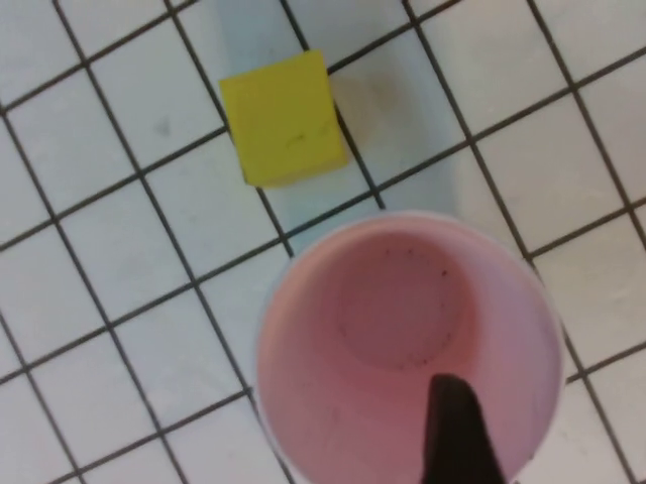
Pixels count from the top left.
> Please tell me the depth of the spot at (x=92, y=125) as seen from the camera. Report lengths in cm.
Its depth is about 31.9 cm.
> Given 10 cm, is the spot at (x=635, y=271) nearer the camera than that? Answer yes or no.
No.
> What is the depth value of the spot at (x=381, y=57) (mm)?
Close to 295 mm.
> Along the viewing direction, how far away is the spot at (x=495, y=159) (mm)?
Roughly 294 mm from the viewpoint.
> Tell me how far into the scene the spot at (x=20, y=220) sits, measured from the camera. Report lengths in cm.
Close to 33.1 cm.
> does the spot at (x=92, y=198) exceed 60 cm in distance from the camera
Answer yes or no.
No.
